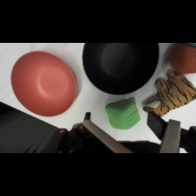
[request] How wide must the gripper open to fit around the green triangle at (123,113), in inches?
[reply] Best guess: 3.7 inches.
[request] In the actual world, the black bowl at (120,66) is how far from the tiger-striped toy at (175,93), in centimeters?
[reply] The distance is about 15.9 centimeters.
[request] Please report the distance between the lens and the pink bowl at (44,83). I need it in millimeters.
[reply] I'd estimate 335 millimeters.
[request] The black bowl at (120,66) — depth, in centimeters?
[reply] Its depth is about 30.6 centimeters.
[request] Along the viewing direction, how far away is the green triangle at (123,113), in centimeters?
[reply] It's about 30.3 centimeters away.
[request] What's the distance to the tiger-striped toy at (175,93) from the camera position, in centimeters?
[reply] It's about 26.3 centimeters away.
